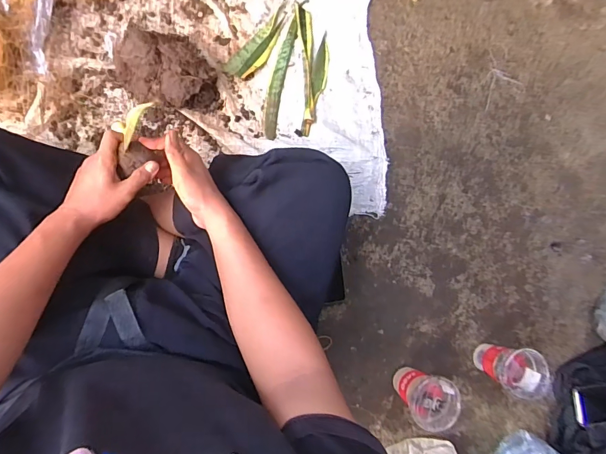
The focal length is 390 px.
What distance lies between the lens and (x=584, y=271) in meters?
0.91

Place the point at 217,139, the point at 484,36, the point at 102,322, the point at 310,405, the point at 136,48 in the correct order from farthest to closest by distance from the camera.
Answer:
the point at 484,36 → the point at 217,139 → the point at 136,48 → the point at 102,322 → the point at 310,405

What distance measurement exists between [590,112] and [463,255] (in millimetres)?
446

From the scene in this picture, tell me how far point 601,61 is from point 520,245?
1.479 feet

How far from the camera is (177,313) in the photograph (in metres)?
0.47

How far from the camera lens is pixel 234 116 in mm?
739

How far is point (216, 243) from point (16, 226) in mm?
233

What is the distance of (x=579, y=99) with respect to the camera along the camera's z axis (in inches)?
36.29

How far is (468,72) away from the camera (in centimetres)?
86.8

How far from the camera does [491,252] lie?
0.87 m

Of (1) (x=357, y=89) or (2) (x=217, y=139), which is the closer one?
(2) (x=217, y=139)

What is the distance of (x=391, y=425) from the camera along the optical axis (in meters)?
0.81

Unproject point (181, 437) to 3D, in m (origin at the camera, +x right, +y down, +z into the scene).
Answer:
(-0.103, 0.179, 0.323)

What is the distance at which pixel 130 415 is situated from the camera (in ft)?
1.08

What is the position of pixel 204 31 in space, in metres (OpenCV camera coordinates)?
(-0.190, -0.373, 0.734)

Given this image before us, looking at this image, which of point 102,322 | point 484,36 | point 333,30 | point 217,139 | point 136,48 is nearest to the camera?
point 102,322

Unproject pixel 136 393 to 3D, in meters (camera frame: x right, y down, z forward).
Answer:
(-0.159, 0.159, 0.361)

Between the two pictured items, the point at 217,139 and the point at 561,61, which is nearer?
the point at 217,139

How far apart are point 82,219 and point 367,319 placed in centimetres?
56.9

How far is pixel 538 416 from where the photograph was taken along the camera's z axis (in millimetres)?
894

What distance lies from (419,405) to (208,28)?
31.33 inches

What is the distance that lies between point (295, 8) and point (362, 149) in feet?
1.00

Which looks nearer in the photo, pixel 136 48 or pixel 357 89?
pixel 136 48
